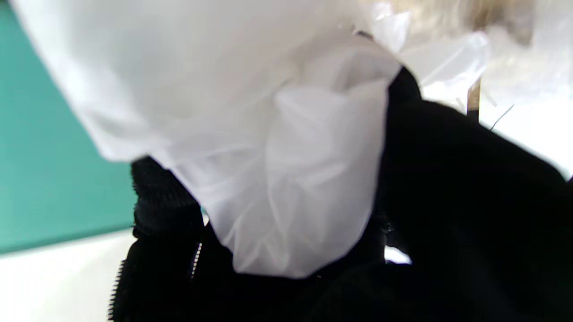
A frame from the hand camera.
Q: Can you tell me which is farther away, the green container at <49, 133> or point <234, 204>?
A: The green container at <49, 133>.
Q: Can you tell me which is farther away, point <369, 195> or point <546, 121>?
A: Point <546, 121>.
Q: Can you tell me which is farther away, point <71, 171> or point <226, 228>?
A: Point <71, 171>.
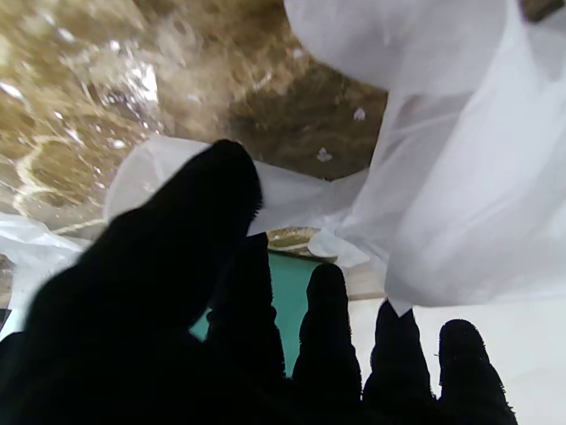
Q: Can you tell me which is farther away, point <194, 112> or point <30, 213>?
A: Point <30, 213>.
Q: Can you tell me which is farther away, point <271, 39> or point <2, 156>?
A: Point <2, 156>.
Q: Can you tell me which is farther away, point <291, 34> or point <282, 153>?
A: Point <282, 153>.
